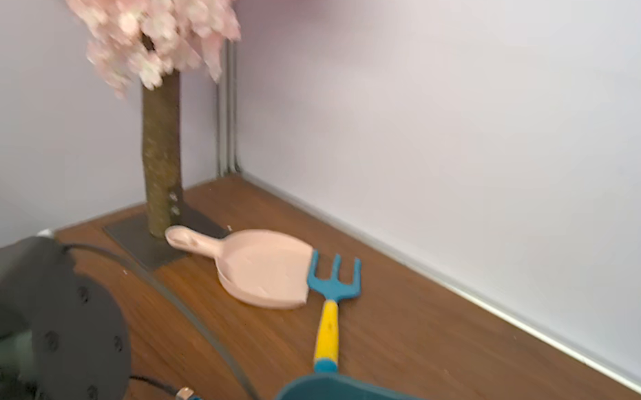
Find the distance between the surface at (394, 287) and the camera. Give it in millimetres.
That's 677 millimetres.
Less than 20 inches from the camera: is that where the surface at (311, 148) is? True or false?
False
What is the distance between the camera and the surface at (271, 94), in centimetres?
Depth: 83.4 centimetres.
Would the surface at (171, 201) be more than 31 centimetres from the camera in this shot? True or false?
True
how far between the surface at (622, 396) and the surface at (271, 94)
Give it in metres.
approx 0.641 metres
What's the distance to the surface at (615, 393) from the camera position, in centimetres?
It's 52.7 centimetres away.
